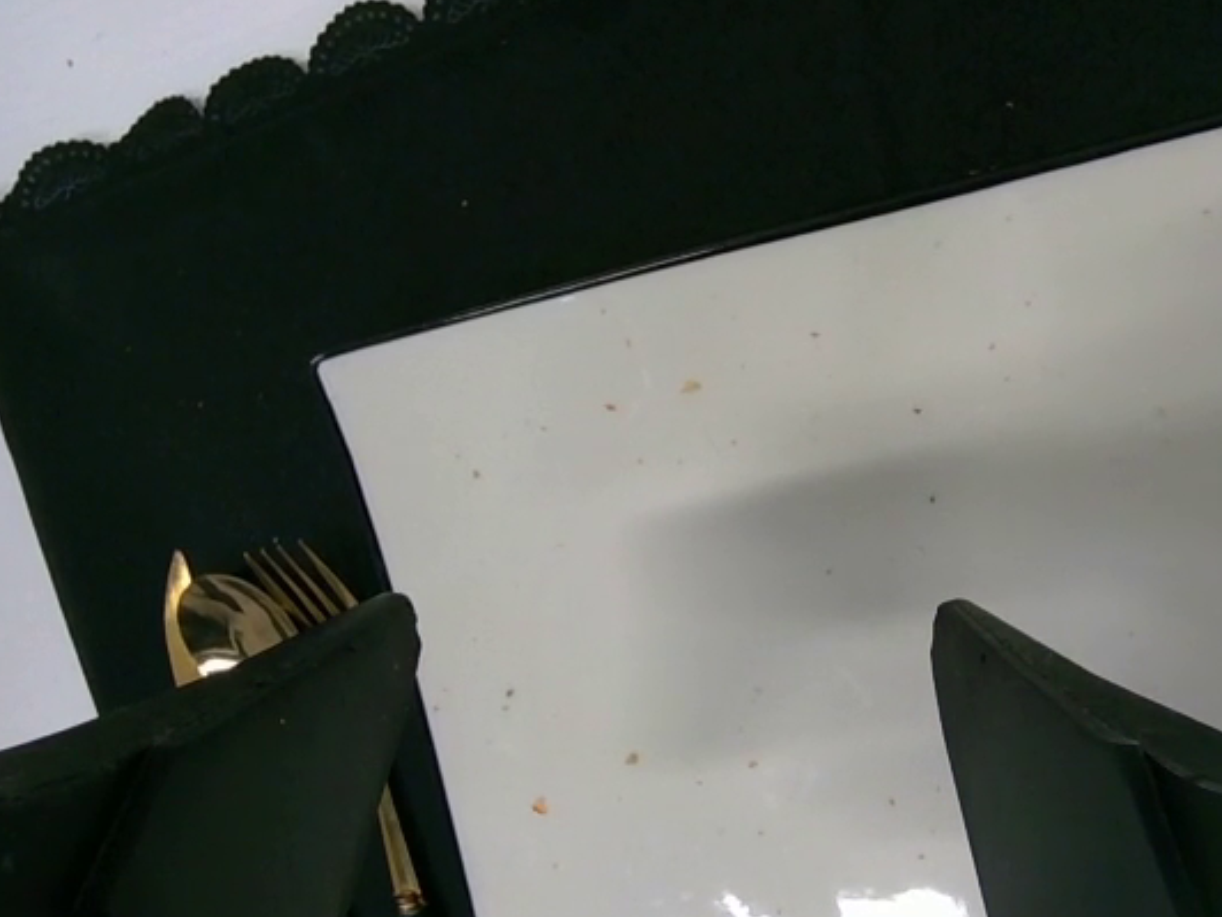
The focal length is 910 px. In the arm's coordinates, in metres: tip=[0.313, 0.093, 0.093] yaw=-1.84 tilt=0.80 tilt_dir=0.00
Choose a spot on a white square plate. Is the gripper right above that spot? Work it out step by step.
White square plate: at (681, 499)
Spot straight below the gripper: (754, 558)
Gap right in the picture ~ -0.017 m
Gap up in the picture ~ 0.013 m
Picture right, in the arm's axes = (cos(yaw), sin(yaw)) = (cos(-1.84), sin(-1.84)) = (-0.266, -0.964)
Picture up, in the arm's axes = (-sin(yaw), cos(yaw)) = (0.964, -0.266)
Move = gap right * picture right + gap up * picture up = -0.017 * (-0.266, -0.964) + 0.013 * (0.964, -0.266) = (0.017, 0.013) m
New position = tip + move = (0.313, 0.093) + (0.017, 0.013) = (0.330, 0.106) m
Distance to move = sqrt(0.017**2 + 0.013**2) = 0.021 m
Lined up (within 0.02 m)? 0.021 >= 0.02, so no
